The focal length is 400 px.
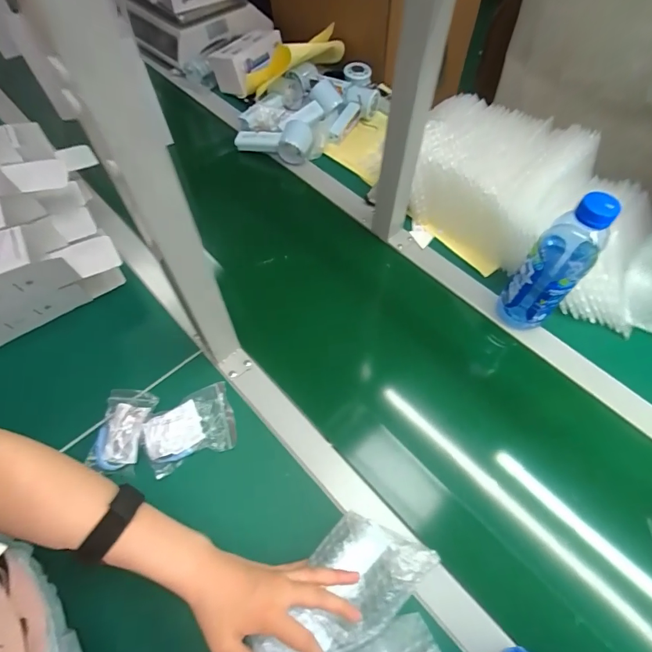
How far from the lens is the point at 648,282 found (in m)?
0.586

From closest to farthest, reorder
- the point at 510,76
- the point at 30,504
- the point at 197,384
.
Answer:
the point at 30,504
the point at 197,384
the point at 510,76

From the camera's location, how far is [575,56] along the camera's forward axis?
1177 millimetres

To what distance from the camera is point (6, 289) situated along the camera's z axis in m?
0.480

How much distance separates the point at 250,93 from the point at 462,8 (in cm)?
62.3

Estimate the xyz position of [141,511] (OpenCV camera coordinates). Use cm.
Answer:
(-16.4, 16.4, 35.0)

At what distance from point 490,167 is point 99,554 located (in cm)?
67.6

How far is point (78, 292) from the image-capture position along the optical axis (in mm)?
568

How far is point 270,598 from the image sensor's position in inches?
13.44

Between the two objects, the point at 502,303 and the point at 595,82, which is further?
the point at 595,82

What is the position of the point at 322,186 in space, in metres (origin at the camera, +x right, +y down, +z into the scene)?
(-0.006, -0.265, 0.753)

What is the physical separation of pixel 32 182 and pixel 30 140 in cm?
12.2

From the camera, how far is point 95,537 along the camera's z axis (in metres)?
0.328

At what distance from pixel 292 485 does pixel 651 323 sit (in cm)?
55.5

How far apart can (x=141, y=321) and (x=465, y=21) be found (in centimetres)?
112.5

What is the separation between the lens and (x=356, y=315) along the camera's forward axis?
0.922 meters

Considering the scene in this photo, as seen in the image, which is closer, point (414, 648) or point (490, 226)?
point (414, 648)

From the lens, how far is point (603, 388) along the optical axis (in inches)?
21.43

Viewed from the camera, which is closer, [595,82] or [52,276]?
[52,276]

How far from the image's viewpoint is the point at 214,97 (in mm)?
880

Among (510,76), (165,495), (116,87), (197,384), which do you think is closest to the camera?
(116,87)

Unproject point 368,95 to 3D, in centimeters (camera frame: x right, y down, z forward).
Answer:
(8.8, -48.4, 83.0)

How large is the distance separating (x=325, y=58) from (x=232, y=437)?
33.84 inches
